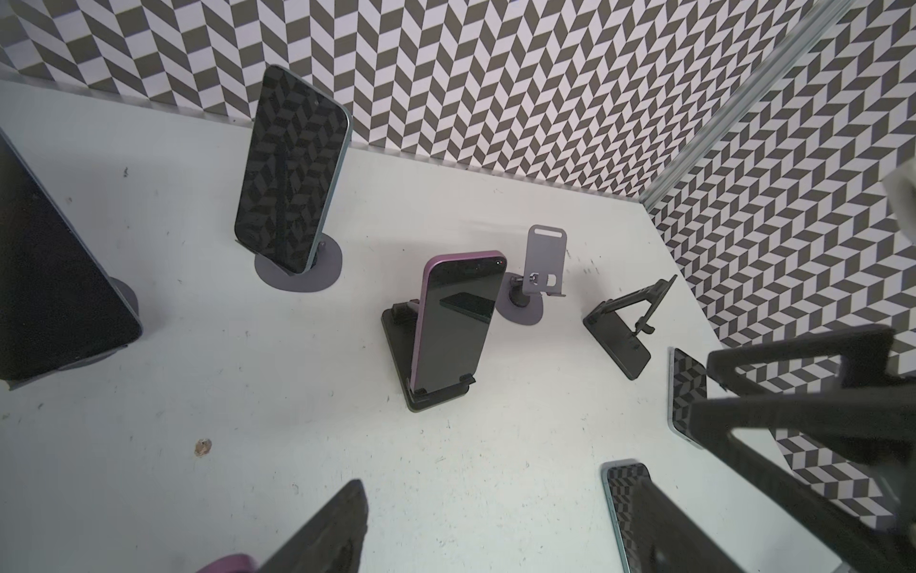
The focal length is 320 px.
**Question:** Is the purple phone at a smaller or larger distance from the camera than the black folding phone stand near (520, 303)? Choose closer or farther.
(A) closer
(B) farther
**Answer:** (A)

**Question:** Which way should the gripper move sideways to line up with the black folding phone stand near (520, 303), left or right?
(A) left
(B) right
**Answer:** (B)

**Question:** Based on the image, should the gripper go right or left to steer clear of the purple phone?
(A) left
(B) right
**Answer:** (B)

